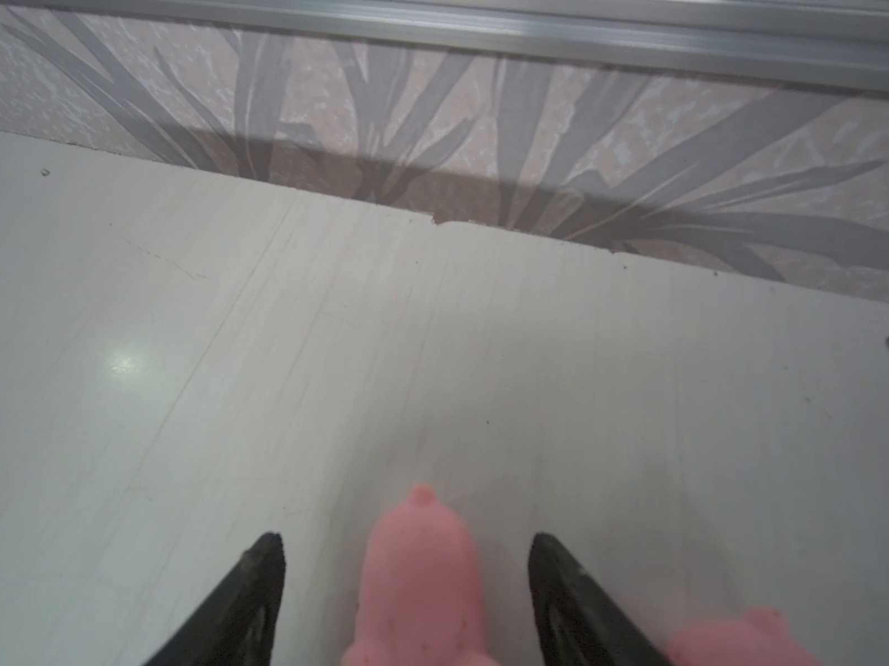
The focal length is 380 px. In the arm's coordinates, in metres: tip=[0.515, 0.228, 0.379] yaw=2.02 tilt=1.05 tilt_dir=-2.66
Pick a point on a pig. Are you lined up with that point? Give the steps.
Pig: at (420, 577)
Spot straight below the gripper: (396, 550)
Offset right in the image ≈ 0.005 m
Offset up in the image ≈ -0.006 m
Image right, in the arm's axes = (cos(yaw), sin(yaw)) = (cos(2.02), sin(2.02)) = (-0.434, 0.901)
Image up, in the arm's axes = (-sin(yaw), cos(yaw)) = (-0.901, -0.434)
Move = offset right × image right + offset up × image up = 0.005 × (-0.434, 0.901) + (-0.006) × (-0.901, -0.434) = (0.003, 0.007) m
New position = tip + move = (0.515, 0.228) + (0.003, 0.007) = (0.518, 0.235) m
Distance to move = √(0.003² + 0.007²) = 0.008 m
Lined up (within 0.02 m)? 0.008 < 0.02, so yes
